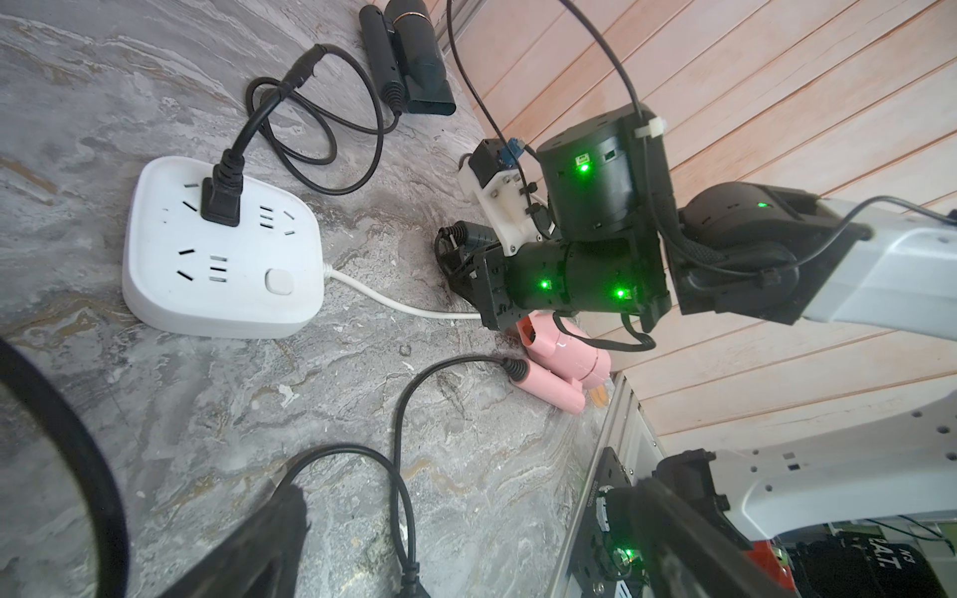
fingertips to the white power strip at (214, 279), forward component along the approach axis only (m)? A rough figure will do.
Roughly 0.11 meters
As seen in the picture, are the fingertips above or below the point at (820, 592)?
Above
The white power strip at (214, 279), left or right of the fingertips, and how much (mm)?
140 millimeters to the left
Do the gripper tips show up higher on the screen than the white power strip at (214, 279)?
No
